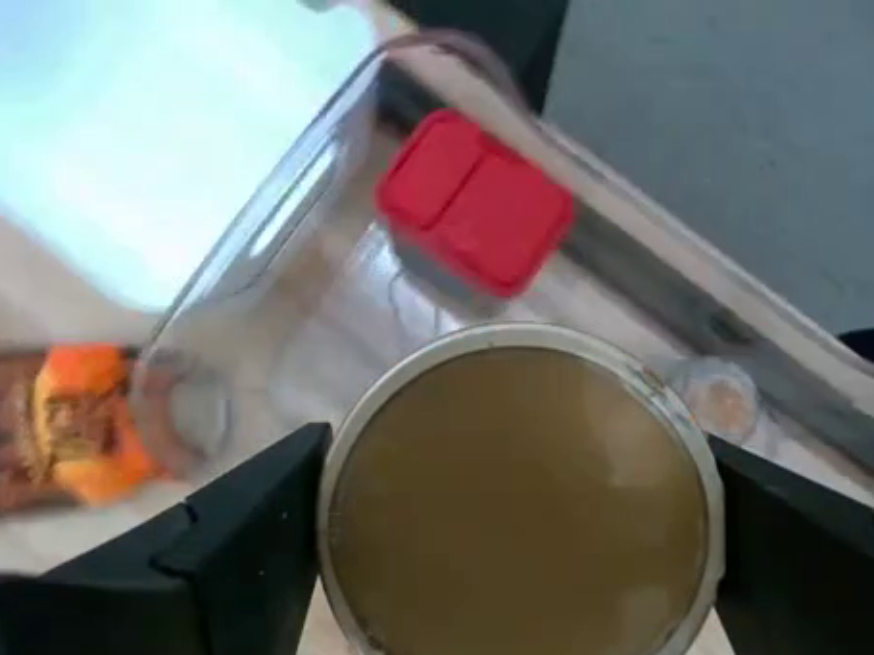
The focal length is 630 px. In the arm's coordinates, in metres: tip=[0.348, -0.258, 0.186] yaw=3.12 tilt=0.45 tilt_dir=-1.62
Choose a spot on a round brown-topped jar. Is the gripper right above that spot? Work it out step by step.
Round brown-topped jar: at (517, 504)
Going straight down, the gripper lands at: (511, 456)
Offset right in the picture ≈ -0.002 m
Offset up in the picture ≈ -0.005 m
Picture right, in the arm's axes = (cos(yaw), sin(yaw)) = (cos(3.12), sin(3.12)) = (-1.000, 0.022)
Picture up, in the arm's axes = (-sin(yaw), cos(yaw)) = (-0.022, -1.000)
Move = offset right · picture right + offset up · picture up = -0.002 · (-1.000, 0.022) + (-0.005) · (-0.022, -1.000) = (0.002, 0.005) m
Goal = tip + move = (0.348, -0.258) + (0.002, 0.005) = (0.350, -0.253) m
Distance to move = √(0.002² + 0.005²) = 0.005 m
Lined up (within 0.02 m)? 0.005 < 0.02, so yes
